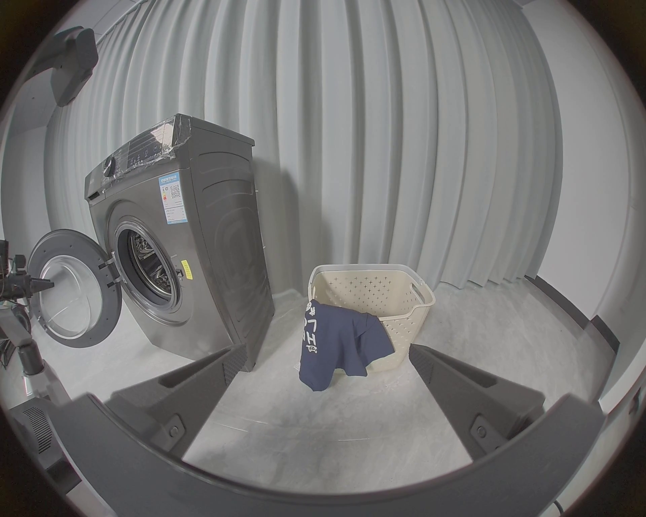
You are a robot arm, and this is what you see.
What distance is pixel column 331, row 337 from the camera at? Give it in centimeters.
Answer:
42.7 centimeters.
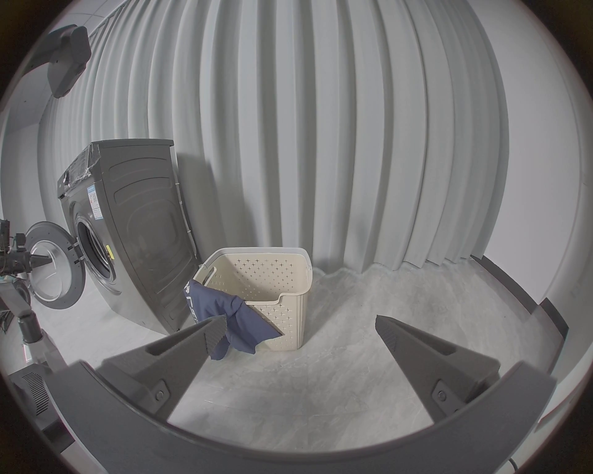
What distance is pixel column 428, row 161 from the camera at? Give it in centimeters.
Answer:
69.5 centimeters.
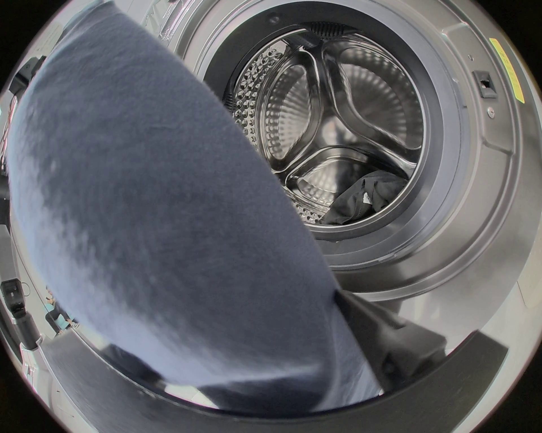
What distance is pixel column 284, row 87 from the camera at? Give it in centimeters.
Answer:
33.6 centimeters.
